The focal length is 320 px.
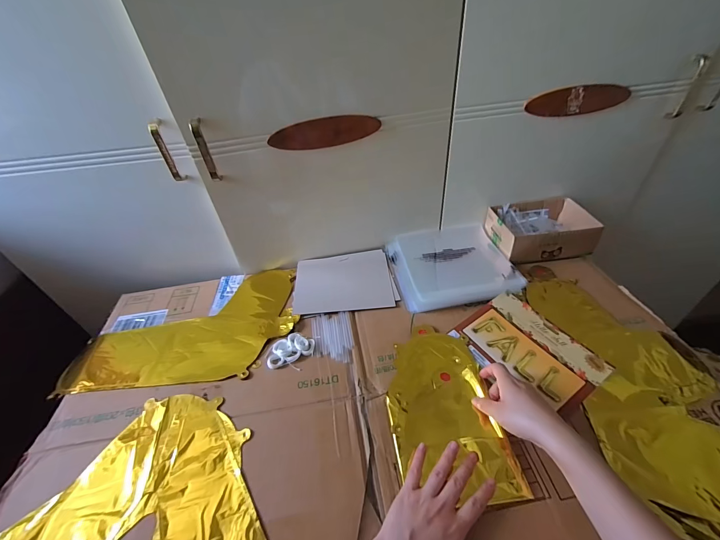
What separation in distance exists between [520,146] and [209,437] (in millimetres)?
850

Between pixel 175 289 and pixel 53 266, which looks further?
pixel 53 266

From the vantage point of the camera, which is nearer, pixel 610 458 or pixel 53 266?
pixel 610 458

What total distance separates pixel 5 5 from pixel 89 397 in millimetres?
1179

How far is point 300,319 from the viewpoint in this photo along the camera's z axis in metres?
0.60

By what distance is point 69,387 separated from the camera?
0.55m

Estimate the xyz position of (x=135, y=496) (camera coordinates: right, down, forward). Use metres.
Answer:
(-0.289, 0.292, 0.412)

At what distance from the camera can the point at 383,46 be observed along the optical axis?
65.2 cm

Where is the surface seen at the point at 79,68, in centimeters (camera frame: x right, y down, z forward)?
(-96.3, -69.1, 109.6)

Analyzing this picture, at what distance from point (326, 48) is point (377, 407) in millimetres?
669

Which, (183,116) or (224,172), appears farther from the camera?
(224,172)

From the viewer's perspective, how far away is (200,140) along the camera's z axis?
51.2cm

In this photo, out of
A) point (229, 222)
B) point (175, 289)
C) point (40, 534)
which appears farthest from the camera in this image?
point (175, 289)

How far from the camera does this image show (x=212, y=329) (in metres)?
0.60

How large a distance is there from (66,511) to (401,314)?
1.749 feet

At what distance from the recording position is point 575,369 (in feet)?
1.60

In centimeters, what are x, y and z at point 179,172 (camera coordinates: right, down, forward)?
(-31.9, -17.2, 56.5)

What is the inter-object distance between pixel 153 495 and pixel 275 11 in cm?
77.8

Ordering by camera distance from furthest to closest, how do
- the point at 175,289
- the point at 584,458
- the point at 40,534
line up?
the point at 175,289 > the point at 40,534 > the point at 584,458

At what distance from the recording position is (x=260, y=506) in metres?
0.39

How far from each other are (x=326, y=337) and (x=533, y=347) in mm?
341

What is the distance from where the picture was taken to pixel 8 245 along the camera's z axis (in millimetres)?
702

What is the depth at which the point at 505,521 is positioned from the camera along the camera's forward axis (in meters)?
0.37
